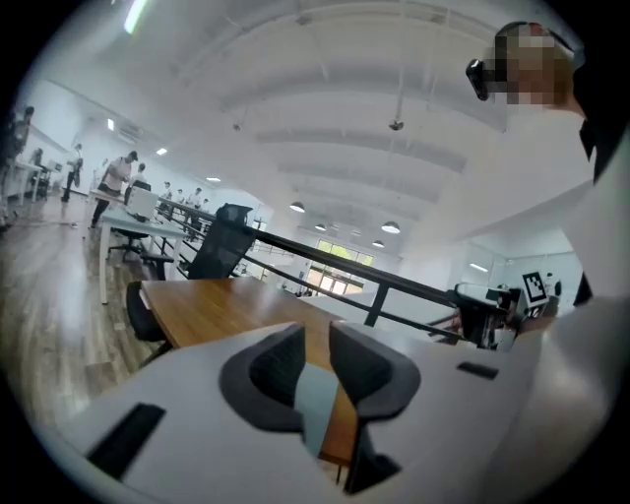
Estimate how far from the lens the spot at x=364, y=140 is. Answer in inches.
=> 110.1 in.
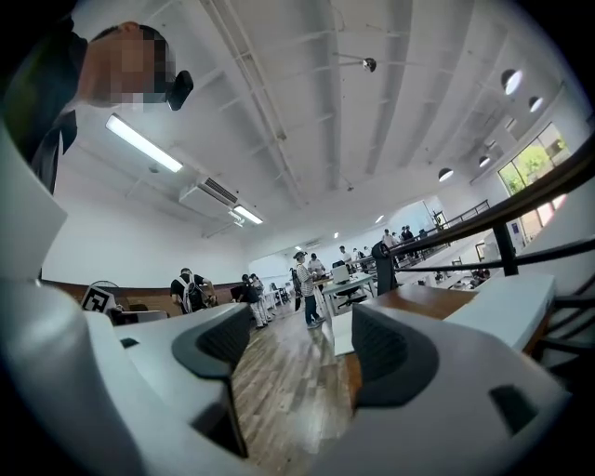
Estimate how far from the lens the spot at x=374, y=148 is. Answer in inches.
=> 130.7 in.
